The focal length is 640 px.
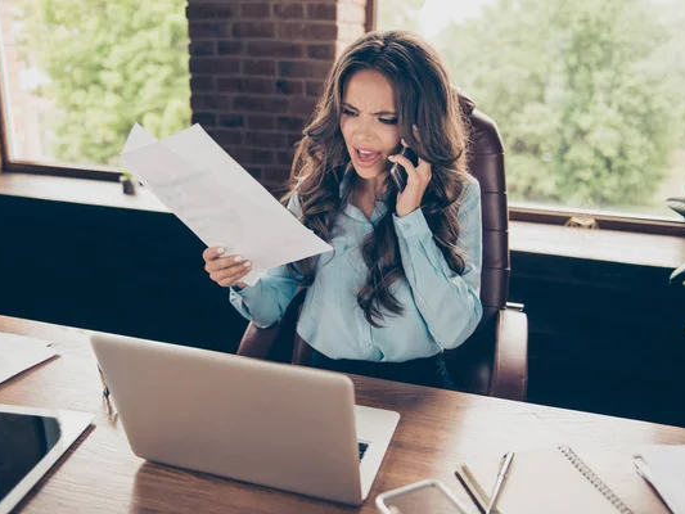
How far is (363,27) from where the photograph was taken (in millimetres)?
2497

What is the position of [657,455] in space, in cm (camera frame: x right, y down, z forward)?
(46, 29, 94)

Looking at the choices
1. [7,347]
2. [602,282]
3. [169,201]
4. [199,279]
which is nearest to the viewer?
[169,201]

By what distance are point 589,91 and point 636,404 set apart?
110cm

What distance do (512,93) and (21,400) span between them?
1.91 metres

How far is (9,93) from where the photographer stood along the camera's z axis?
122 inches

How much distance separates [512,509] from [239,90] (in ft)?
6.65

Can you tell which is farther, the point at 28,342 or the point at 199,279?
the point at 199,279

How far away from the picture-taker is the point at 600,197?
2356 millimetres

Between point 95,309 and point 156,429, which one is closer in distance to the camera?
point 156,429

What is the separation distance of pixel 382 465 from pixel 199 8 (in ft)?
6.79

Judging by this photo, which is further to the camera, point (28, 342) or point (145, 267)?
point (145, 267)

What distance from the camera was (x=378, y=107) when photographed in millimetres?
1353

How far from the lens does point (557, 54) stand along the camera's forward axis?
227cm

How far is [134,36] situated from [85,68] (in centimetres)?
31

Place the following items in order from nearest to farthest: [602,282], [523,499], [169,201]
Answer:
[523,499] → [169,201] → [602,282]

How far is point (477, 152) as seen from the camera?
1615 millimetres

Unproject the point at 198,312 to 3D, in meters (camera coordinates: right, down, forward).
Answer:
(-0.59, 0.23, 2.62)

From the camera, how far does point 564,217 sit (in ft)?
7.83

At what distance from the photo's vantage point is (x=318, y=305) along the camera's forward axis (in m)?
1.49

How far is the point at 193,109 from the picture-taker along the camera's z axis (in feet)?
8.47

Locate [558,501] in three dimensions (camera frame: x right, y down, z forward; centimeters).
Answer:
(28, 32, 84)

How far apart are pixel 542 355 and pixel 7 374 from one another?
168 centimetres
